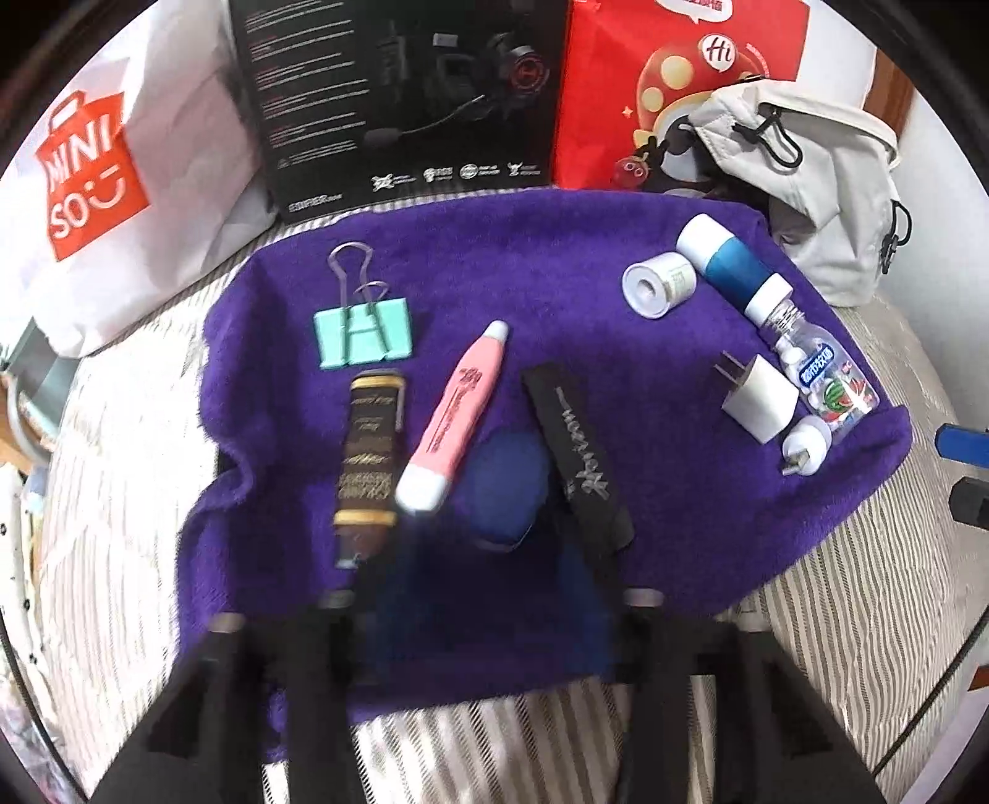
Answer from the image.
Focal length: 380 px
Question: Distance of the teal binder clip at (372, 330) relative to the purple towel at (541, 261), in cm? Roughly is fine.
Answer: Roughly 10 cm

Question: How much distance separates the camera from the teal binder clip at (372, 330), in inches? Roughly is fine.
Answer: Roughly 6 in

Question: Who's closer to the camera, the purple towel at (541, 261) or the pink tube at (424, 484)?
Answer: The pink tube

